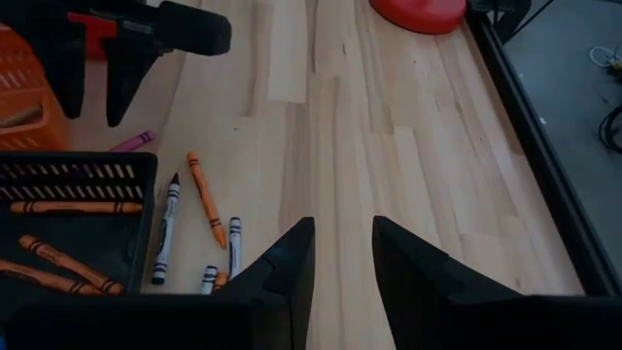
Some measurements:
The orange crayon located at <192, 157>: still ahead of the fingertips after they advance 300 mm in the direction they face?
No.
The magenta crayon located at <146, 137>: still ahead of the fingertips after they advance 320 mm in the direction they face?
No.
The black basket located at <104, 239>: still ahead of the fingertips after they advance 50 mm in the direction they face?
Yes.
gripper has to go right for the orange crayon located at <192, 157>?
No.
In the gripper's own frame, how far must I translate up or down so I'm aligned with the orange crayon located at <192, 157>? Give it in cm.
It's 2.6 cm down.
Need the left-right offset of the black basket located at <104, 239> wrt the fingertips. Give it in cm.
Estimate: 16.9 cm left.
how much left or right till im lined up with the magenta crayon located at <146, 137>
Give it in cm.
16.3 cm left, roughly.
